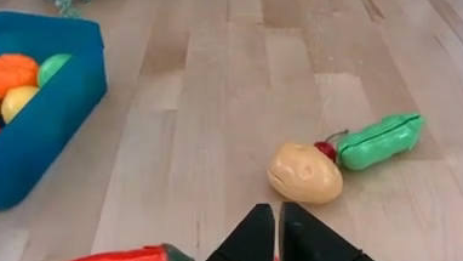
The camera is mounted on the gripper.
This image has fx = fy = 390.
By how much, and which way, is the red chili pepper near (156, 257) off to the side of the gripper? 2.4 inches to the left to line up with the red chili pepper near (156, 257).
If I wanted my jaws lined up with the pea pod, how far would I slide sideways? 3.4 inches to the right, more or less.
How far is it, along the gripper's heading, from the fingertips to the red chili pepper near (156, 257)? Roughly 4.1 inches.
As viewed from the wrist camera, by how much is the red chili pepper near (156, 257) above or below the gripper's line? Go 3.4 inches down.
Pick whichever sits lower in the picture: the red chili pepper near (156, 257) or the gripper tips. The red chili pepper near (156, 257) is lower in the picture.
